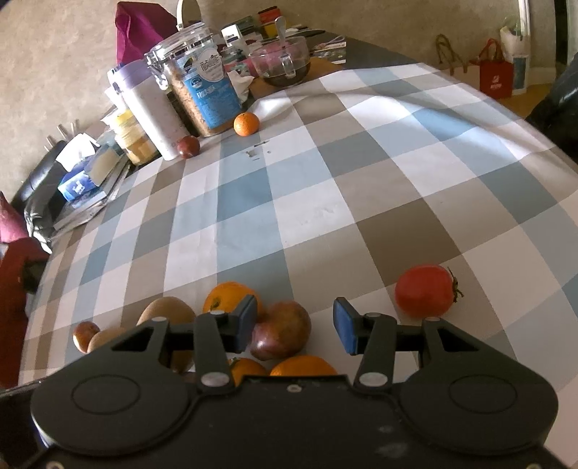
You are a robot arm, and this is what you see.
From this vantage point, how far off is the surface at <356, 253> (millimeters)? 197
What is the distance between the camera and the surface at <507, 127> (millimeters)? 225
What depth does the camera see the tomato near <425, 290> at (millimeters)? 137
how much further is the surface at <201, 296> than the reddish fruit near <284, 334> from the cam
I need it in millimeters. 75
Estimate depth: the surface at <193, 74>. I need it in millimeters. 323
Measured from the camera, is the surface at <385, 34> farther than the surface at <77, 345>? yes
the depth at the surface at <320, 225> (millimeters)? 225
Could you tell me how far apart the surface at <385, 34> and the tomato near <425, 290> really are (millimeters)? 1665
